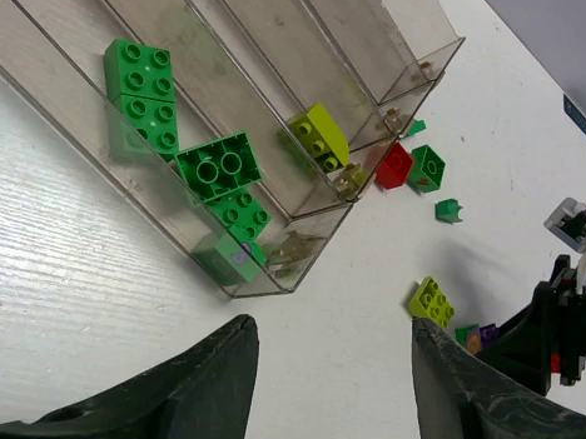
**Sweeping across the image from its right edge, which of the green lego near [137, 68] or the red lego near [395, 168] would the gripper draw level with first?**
the red lego

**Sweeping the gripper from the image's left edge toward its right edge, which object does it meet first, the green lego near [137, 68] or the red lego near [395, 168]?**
the green lego

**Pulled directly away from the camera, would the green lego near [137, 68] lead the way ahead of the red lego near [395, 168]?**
no

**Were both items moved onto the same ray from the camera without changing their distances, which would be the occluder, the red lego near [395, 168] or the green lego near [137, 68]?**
the green lego

